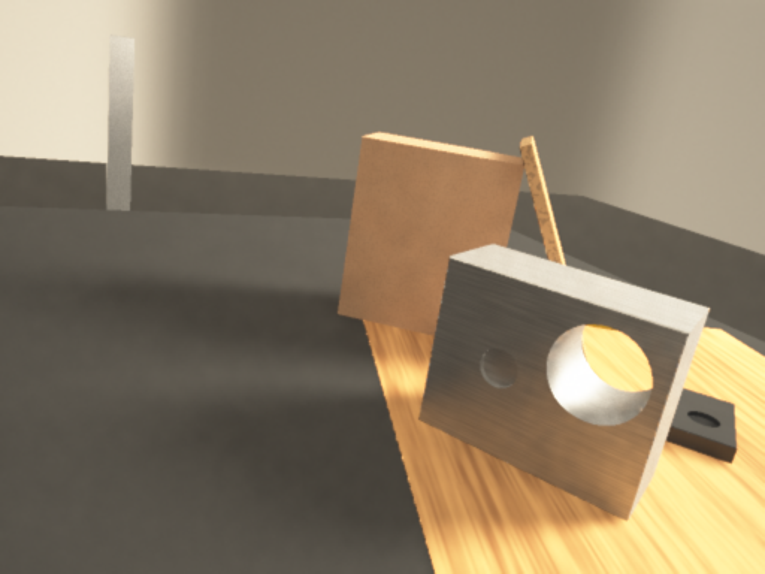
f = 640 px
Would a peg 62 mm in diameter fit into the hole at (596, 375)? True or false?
False.
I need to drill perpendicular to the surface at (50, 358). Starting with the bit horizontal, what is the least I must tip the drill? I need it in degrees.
90
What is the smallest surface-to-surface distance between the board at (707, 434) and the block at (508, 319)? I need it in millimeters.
42
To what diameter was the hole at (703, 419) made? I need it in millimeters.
17
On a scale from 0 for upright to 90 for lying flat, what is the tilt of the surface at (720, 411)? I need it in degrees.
89
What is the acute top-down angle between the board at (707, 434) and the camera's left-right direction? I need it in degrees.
63
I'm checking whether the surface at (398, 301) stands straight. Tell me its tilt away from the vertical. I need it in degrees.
0
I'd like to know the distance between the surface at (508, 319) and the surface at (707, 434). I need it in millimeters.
141
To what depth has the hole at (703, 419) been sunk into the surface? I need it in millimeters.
3
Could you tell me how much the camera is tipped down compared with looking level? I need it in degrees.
18
